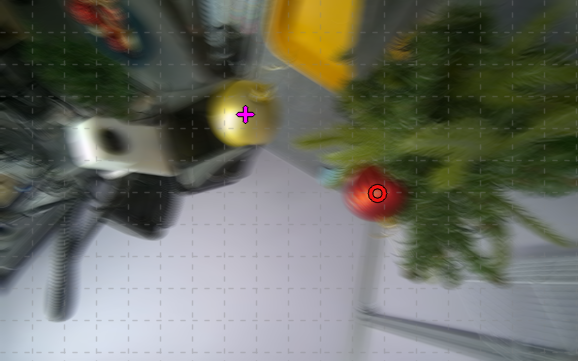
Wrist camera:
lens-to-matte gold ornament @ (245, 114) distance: 15.5 cm.
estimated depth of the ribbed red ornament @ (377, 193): 19.5 cm.
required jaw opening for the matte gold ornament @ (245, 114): 5.0 cm.
